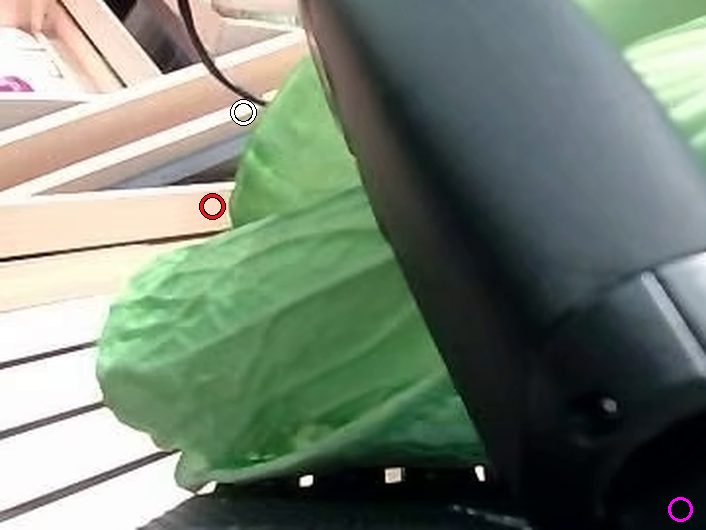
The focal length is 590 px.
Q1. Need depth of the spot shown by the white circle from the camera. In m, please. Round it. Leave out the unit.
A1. 0.70

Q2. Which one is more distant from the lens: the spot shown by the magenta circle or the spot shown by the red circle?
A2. spot shown by the red circle

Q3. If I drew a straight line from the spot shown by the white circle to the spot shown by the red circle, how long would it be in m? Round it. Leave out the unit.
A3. 0.11

